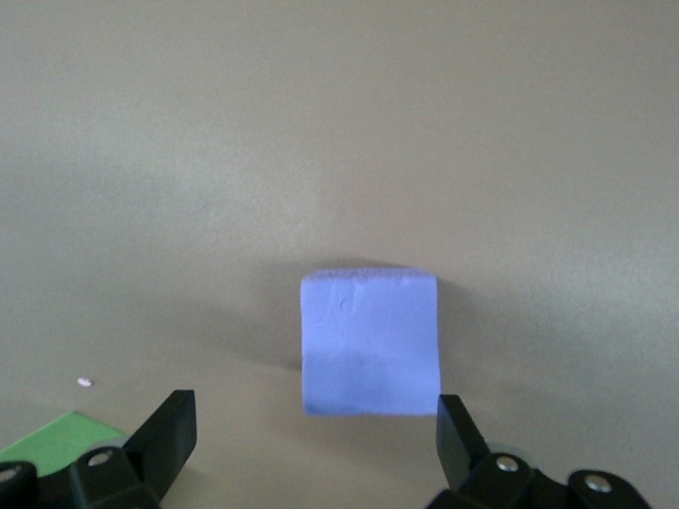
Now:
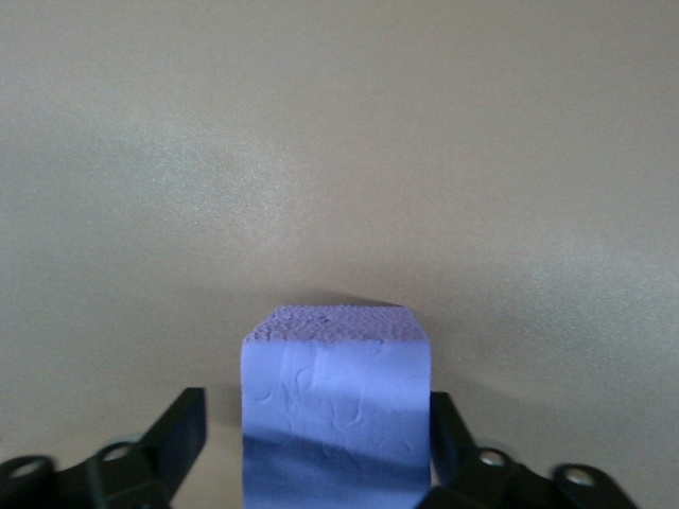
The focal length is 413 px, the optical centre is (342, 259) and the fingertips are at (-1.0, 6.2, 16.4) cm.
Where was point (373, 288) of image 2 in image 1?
[391, 254]
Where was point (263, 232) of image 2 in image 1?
[302, 213]
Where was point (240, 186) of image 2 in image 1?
[278, 175]
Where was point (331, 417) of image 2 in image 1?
[367, 334]
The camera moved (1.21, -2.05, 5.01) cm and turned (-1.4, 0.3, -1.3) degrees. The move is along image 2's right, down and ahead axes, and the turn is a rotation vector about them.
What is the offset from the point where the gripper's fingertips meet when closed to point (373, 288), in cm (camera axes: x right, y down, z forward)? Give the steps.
In image 1: (391, 254)
Lens distortion: small
Corrected for the turn = (391, 254) rotated by (1.4, -0.3, 1.3) degrees = (389, 245)
Disparity in y = 245 - 288 = -43 px
Pixels from centre = 245 - 259 = -14 px
Depth = (focal length * move down - pixels from centre * move ahead) / disparity = (413 * (-2.05) - (-14) * 5.01) / (-43) = (-846.65 - (-70.14)) / (-43) = -776.51 / (-43) = 18.1 cm
Right of the camera = (x - centre x) * depth / focal length = (373 - 342) * 18.1 / 413 = 1.4 cm
Down from the camera = (y - centre y) * depth / focal length = (288 - 259) * 18.1 / 413 = 1.3 cm
Offset = (right, down, depth) - fingertips = (1.4, 1.3, 18.1) - (-1.0, 6.2, 16.4) = (2.4, -4.9, 1.7) cm
Would closing now pinch that exact spot? no
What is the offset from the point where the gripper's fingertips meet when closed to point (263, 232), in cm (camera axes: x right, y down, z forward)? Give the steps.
In image 1: (302, 213)
Lens distortion: small
Corrected for the turn = (302, 213) rotated by (1.4, -0.3, 1.3) degrees = (301, 202)
Disparity in x = 301 - 263 = 38 px
Pixels from centre = 301 - 342 = -41 px
Depth = (focal length * move right - pixels from centre * move ahead) / disparity = (413 * 1.21 - (-41) * 5.01) / 38 = (499.73 - (-205.41)) / 38 = 705.14 / 38 = 18.6 cm
Right of the camera = (x - centre x) * depth / focal length = (263 - 342) * 18.6 / 413 = -3.6 cm
Down from the camera = (y - centre y) * depth / focal length = (232 - 259) * 18.6 / 413 = -1.2 cm
Offset = (right, down, depth) - fingertips = (-3.6, -1.2, 18.6) - (-1.0, 6.2, 16.4) = (-2.6, -7.4, 2.2) cm
Would closing now pinch that exact spot? no
